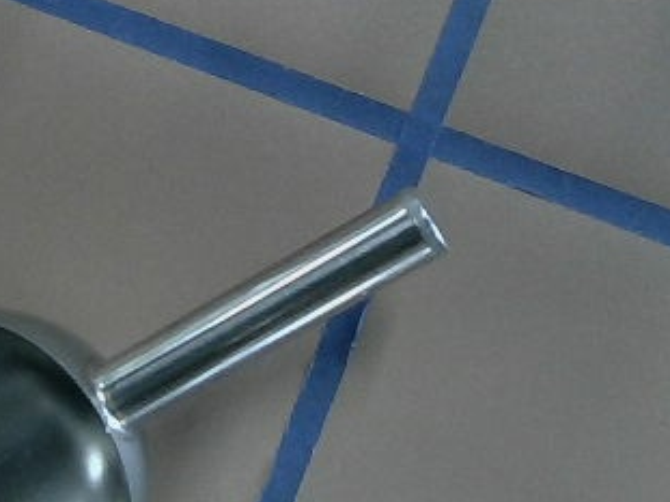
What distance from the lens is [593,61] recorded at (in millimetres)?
292

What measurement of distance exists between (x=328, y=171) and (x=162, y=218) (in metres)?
0.05

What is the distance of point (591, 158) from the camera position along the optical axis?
0.966 ft

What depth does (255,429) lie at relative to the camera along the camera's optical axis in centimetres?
29.6

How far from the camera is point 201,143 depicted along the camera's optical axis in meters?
0.29

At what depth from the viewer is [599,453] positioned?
0.30m

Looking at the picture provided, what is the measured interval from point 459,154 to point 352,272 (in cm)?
6.8

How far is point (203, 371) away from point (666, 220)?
14.1cm

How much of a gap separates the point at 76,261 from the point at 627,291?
0.16 meters

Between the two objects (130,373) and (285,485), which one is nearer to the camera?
(130,373)

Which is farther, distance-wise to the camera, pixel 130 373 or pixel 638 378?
pixel 638 378

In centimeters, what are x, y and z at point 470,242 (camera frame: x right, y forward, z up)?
(3.9, 29.5, 0.3)

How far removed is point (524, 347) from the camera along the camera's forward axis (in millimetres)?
297

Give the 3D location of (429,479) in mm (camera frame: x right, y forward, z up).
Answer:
(27, 299, -66)

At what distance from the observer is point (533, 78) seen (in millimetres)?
292

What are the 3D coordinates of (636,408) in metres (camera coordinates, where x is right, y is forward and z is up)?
(0.086, 0.299, -0.045)

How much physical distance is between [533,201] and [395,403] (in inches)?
2.80

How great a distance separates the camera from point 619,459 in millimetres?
300

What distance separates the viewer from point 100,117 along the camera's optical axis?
0.949 feet

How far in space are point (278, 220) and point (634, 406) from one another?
0.12 meters
